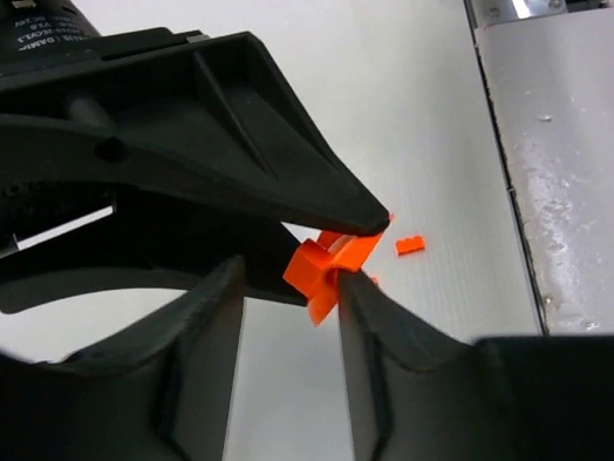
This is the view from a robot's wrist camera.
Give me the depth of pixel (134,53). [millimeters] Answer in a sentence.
The camera sees pixel (134,53) at a depth of 146 millimeters.
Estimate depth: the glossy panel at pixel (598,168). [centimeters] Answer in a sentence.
The camera sees the glossy panel at pixel (598,168) at a depth of 38.8 centimeters.
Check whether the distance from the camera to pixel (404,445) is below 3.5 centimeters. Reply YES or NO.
NO.
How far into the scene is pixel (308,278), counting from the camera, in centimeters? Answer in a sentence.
Seen from the camera, pixel (308,278) lies at a depth of 15.2 centimeters.
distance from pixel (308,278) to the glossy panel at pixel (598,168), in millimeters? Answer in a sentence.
The direct distance between pixel (308,278) and the glossy panel at pixel (598,168) works out to 351 millimeters.
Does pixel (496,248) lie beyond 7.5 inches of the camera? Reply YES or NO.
YES.
